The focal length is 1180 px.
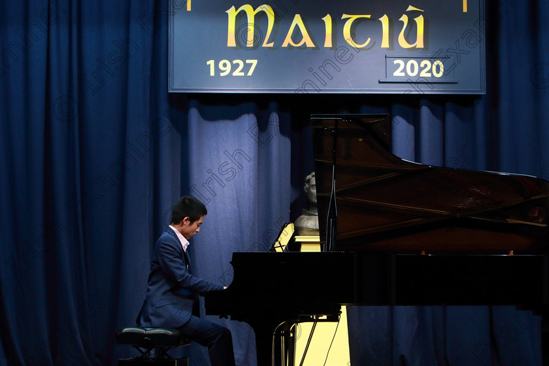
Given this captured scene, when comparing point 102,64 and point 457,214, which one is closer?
point 457,214

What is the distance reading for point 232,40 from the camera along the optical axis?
8844 mm

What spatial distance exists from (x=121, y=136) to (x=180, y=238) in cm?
241

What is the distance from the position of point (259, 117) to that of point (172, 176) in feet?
2.65

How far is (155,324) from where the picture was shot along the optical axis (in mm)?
6340

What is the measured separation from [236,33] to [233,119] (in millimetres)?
661

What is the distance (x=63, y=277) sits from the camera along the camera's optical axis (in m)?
8.50

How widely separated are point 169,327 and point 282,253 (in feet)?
4.48

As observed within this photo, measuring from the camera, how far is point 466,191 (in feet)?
18.5

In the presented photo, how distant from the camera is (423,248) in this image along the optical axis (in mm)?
5789

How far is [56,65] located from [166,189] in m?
1.24

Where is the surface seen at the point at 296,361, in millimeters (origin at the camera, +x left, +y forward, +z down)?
(-146, 7887, 1194)

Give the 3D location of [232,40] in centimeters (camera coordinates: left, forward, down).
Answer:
(32, 884, -106)

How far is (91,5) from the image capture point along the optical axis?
8.97m

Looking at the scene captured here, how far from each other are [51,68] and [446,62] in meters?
2.96

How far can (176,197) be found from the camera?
29.4ft

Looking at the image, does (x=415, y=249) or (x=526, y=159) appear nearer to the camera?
(x=415, y=249)

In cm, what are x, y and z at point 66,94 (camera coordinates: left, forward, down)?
(156, 885, -66)

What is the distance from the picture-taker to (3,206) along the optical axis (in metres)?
8.60

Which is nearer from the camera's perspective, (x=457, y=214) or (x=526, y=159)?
(x=457, y=214)

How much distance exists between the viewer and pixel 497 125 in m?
9.23
